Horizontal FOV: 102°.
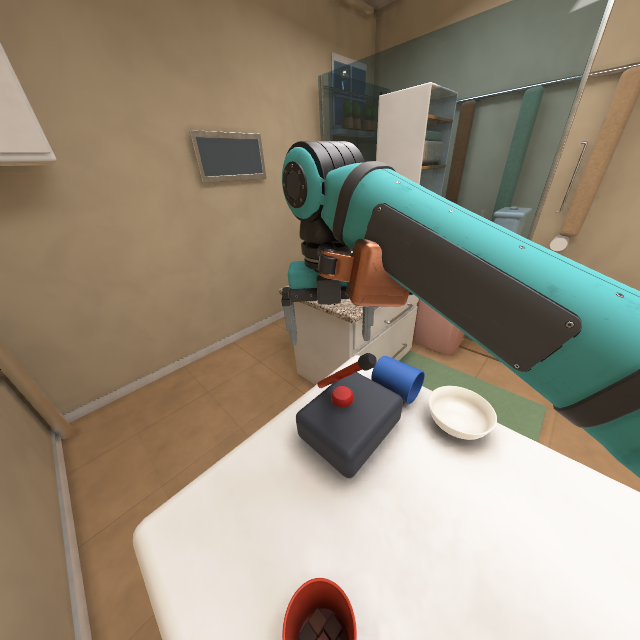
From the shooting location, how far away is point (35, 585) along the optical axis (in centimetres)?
78.7

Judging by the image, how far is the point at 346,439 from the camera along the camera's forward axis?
43.3 centimetres

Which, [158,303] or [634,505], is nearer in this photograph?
[634,505]

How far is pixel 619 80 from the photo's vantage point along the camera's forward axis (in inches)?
63.30

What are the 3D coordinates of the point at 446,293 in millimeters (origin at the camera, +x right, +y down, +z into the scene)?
(102, -21, 206)

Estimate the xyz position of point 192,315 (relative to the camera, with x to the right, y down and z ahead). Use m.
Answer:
(-1.015, -0.036, 2.044)

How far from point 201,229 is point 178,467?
1.549 m

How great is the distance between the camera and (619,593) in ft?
1.024

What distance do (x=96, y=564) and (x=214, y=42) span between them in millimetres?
2790

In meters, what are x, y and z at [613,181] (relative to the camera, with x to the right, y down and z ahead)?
(2.098, -0.990, 1.835)

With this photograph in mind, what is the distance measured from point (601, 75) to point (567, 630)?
9.331 feet

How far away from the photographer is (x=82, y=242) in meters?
1.456

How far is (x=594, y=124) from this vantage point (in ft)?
5.887

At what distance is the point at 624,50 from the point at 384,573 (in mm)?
2999

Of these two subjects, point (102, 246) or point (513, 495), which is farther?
point (102, 246)

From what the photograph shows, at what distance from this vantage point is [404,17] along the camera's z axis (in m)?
2.278

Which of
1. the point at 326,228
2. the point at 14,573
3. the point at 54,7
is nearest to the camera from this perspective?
the point at 326,228

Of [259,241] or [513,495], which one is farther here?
[259,241]

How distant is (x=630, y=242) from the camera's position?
6.202 feet

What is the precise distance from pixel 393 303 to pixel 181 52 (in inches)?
85.58

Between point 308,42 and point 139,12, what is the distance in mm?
1244

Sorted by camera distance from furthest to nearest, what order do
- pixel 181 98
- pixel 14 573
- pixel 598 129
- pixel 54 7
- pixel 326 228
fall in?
pixel 598 129 → pixel 181 98 → pixel 54 7 → pixel 14 573 → pixel 326 228

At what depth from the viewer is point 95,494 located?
1274mm
